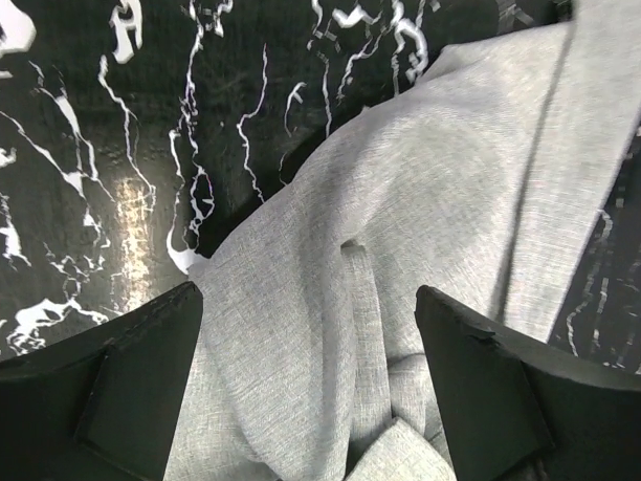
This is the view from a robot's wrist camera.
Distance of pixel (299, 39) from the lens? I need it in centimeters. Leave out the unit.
20.5

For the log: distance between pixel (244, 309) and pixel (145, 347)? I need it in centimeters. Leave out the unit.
10.0

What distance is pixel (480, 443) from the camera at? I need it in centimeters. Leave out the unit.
9.9

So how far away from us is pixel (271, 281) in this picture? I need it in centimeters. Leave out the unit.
19.5

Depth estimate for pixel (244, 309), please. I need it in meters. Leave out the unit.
0.197

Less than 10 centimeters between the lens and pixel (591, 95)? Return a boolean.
false

